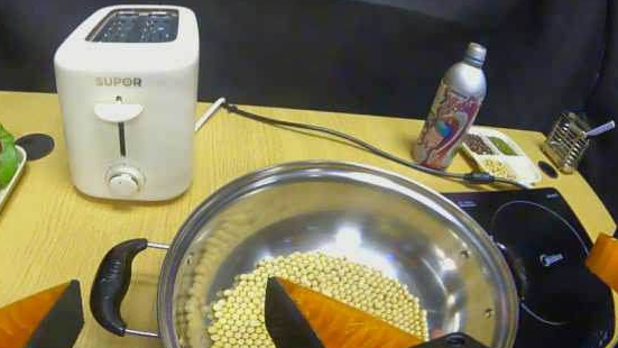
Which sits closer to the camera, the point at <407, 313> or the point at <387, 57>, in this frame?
The point at <407, 313>
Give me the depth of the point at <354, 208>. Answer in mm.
311 millimeters
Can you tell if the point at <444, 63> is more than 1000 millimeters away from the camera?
No
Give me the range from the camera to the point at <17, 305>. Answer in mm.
92 millimeters
